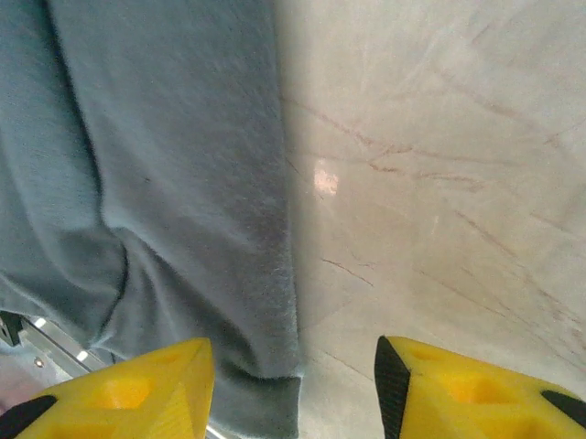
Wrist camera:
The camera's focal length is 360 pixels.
Prompt: is the grey cloth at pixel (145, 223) left of the jaws
(Y/N)
Response: Y.

Prompt: Would moving the gripper 97 millimeters in its pointing direction leave it still before the grey cloth? (Y/N)
Response: N.

